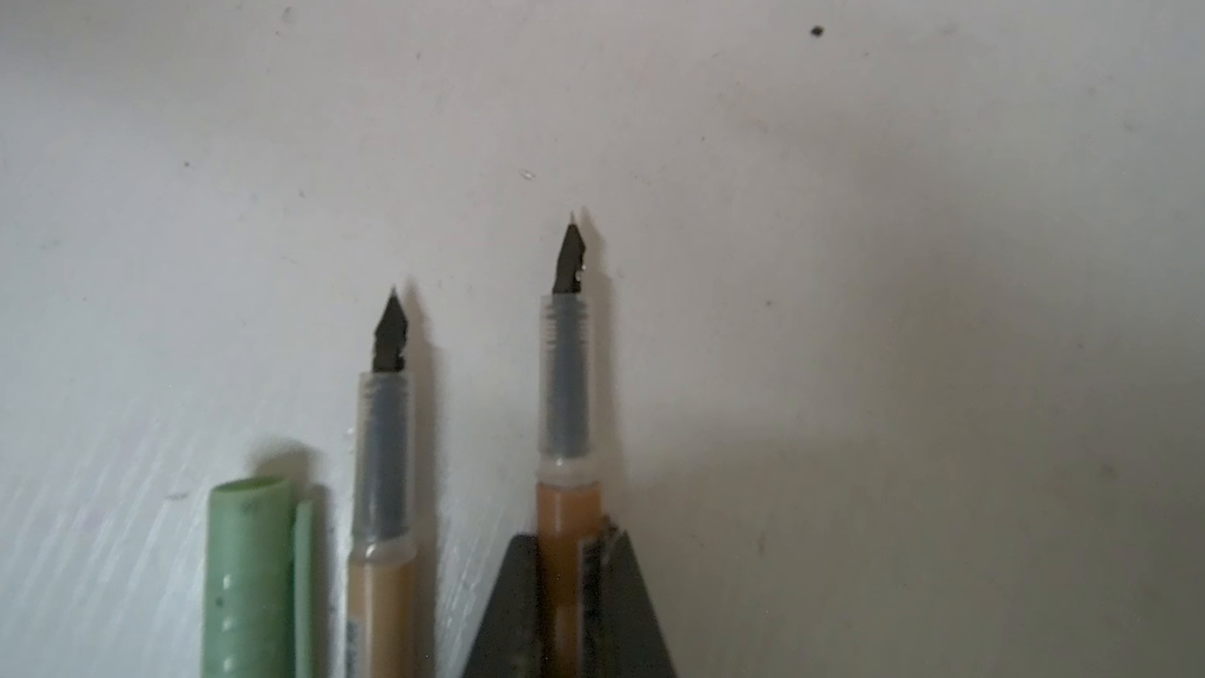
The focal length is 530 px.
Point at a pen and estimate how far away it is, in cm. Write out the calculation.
Position in the image: (383, 556)
Edge pixels: (353, 518), (410, 519)
Span in pixels = √((410 − 353)² + (519 − 518)²) = 57 px
Actual span ≈ 1.0 cm
Distance = focal length × actual span / span in pixels = 530 × 1.0 / 57 = 9.3 cm
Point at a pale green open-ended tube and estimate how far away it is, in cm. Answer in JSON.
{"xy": [257, 592], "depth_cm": 9.3}
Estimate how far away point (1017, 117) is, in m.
0.108
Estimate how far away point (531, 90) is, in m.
0.112
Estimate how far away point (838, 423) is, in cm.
10.1
